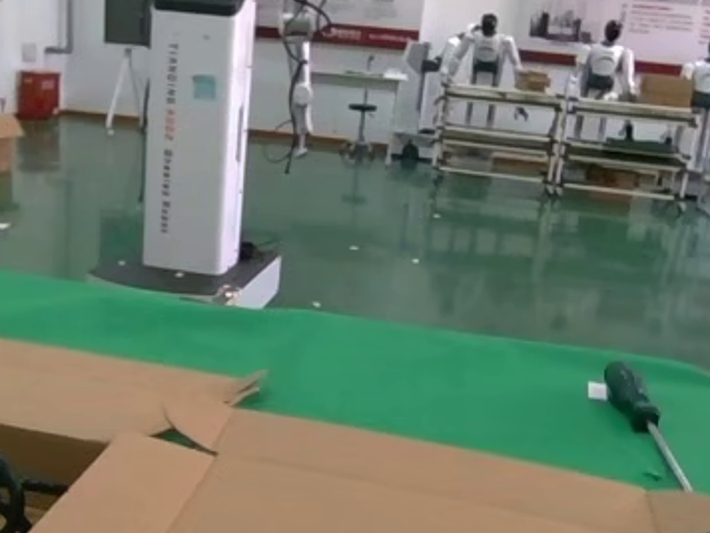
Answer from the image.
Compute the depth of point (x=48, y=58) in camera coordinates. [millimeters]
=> 7084 mm.
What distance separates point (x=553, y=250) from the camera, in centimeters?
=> 459.5 cm.
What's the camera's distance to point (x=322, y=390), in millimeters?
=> 649 mm.
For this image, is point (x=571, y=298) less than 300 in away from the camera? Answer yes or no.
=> Yes.
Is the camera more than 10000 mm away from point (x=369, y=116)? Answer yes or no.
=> No.
